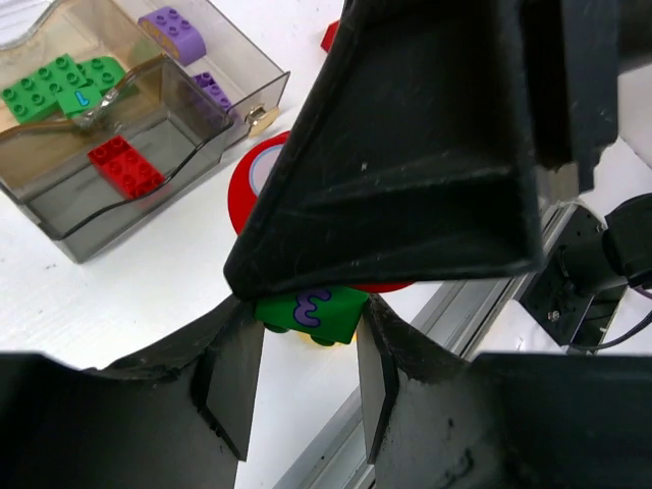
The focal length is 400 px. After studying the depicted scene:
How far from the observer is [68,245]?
0.898 feet

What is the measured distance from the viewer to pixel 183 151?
1.211ft

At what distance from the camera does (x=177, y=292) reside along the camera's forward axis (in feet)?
1.070

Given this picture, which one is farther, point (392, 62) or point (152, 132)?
point (152, 132)

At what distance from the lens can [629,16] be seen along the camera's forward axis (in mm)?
84

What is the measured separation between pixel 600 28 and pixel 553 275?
0.449 metres

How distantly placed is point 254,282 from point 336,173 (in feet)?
0.130

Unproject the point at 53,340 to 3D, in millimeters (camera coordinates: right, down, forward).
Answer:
(-196, 67, 285)

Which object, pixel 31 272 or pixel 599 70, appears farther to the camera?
pixel 31 272

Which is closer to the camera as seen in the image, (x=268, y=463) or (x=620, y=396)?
(x=620, y=396)

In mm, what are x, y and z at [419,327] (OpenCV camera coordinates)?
(92, 79, 397)

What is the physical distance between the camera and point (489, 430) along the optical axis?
0.098 ft

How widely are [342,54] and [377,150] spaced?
0.022 metres

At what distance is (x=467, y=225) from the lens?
94mm

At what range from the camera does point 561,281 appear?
46.4cm

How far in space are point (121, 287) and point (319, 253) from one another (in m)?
0.263

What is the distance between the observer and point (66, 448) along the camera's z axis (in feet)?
0.095

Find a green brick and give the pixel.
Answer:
(307, 309)
